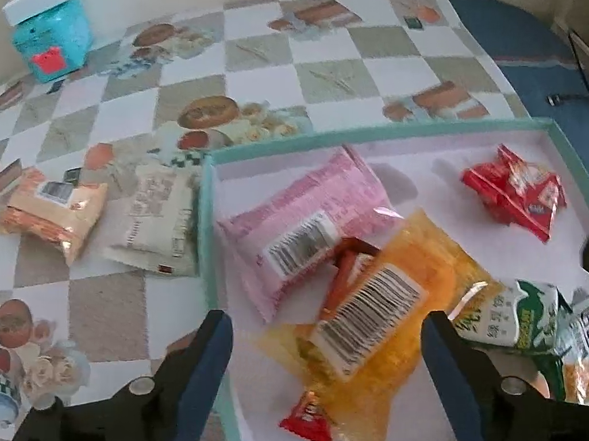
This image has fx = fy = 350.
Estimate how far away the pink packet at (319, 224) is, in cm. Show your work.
Physical span ≈ 10.0 cm
Edge pixels: (240, 274), (382, 185)
Apparent span = √((382 − 240)² + (274 − 185)²) = 168 px
Distance from the camera = focal length × physical span ÷ apparent span = 350 × 10.0 ÷ 168 = 20.8 cm
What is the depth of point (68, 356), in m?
0.183
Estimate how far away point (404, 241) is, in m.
0.165
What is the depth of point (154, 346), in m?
0.193
